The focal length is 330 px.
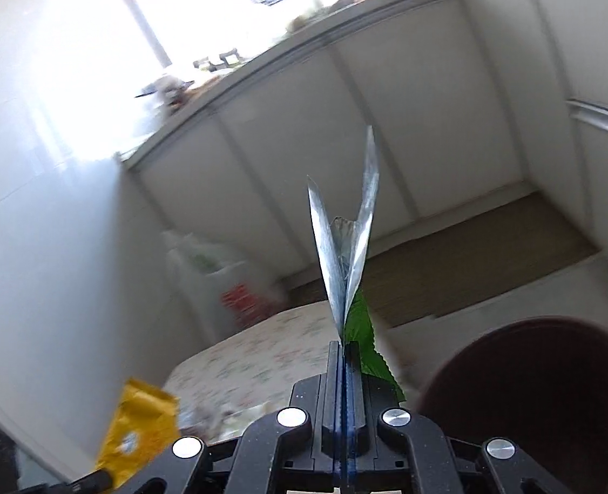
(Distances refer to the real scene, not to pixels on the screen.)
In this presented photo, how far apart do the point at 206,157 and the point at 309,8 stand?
72.6 centimetres

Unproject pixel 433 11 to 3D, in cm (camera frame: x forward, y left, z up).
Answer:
(69.4, -32.6, 65.7)

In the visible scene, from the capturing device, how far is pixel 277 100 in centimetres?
90.6

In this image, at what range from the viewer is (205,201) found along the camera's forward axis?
3.620ft

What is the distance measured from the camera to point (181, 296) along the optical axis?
1101 millimetres

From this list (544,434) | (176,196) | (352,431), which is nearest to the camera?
(352,431)

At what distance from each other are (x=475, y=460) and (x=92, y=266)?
3.331ft

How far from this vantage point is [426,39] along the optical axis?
2.437 ft

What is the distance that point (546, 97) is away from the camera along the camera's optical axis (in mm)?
515

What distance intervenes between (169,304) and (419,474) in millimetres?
1102

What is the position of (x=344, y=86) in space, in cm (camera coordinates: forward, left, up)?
(85.7, -10.1, 45.3)

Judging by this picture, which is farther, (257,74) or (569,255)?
(257,74)

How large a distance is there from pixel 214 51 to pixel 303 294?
4.050ft

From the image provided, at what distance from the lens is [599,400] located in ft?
0.760

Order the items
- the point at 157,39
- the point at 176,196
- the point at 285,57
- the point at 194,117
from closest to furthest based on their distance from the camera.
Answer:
the point at 285,57 → the point at 194,117 → the point at 176,196 → the point at 157,39

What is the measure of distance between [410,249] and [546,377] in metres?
0.777

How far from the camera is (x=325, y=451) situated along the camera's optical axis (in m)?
0.071

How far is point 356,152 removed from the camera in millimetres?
948

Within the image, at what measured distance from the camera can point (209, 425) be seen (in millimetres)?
498

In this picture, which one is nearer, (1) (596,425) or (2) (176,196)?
(1) (596,425)

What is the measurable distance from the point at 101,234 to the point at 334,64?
2.759 ft

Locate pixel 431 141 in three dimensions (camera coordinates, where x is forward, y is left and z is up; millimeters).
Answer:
(891, -364, 315)

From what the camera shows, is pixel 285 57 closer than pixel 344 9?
No
